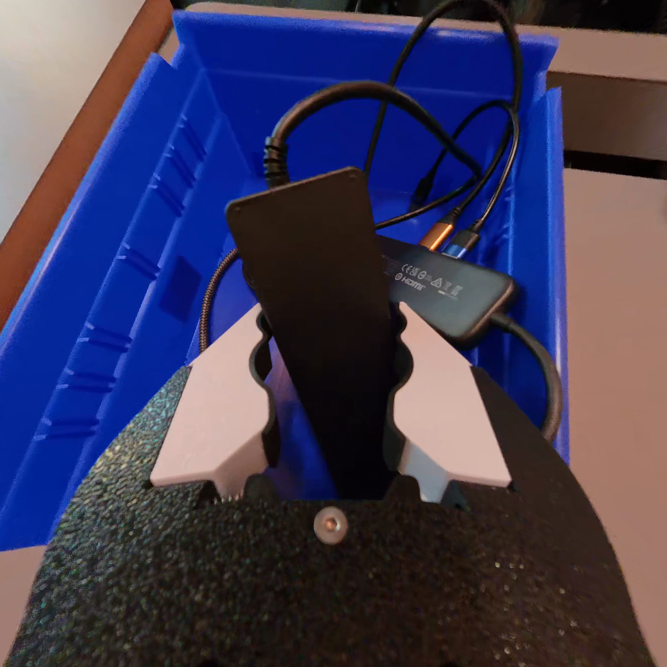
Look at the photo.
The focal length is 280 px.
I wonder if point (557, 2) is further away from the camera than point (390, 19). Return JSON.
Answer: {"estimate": true}
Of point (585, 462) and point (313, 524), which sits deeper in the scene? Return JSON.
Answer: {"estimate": "point (585, 462)"}
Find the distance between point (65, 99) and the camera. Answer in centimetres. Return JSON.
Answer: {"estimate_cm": 26.1}
